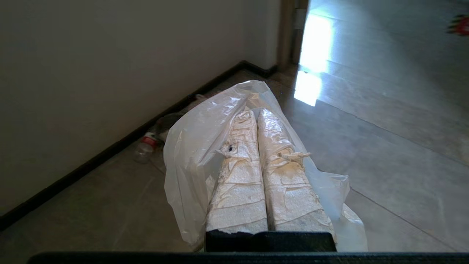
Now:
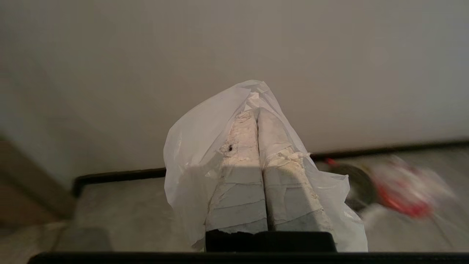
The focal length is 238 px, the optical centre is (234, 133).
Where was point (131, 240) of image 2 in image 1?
[110, 242]
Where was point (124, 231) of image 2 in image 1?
[104, 232]
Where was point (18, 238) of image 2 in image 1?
out of view
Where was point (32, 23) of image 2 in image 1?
out of view
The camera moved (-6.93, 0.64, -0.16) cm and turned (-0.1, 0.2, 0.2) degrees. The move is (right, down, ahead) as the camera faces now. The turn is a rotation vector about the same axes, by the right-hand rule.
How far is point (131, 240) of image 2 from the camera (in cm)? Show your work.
In image 1: (110, 242)
Lens distortion: small
Corrected for the turn = (110, 242) rotated by (0.1, -0.2, -0.2) degrees = (109, 242)
Shift in x = 109 - 131 = -22 px
Pixels from centre = 109 - 234 = -125 px
Depth = (focal length * move right - pixels from centre * move ahead) / shift = (238 * (-6.93) - (-125) * (-0.16)) / (-22) = (-1649.34 - 20) / (-22) = -1669.34 / (-22) = 75.9 cm
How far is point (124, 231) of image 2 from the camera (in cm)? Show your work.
In image 1: (104, 232)
Lens distortion: small
Corrected for the turn = (104, 232) rotated by (0.1, -0.2, -0.2) degrees = (103, 232)
Shift in x = 103 - 124 = -21 px
Pixels from centre = 103 - 234 = -131 px
Depth = (focal length * move right - pixels from centre * move ahead) / shift = (238 * (-6.93) - (-131) * (-0.16)) / (-21) = (-1649.34 - 20.96) / (-21) = -1670.3 / (-21) = 79.5 cm
